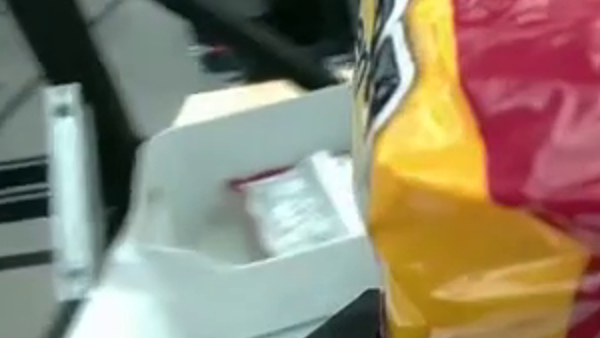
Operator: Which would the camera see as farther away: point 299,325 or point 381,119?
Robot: I think point 299,325.
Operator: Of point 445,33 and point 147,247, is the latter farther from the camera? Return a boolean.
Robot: true
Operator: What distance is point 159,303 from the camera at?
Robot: Maybe 435 millimetres.
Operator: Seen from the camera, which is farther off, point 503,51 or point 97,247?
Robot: Point 97,247 is further.
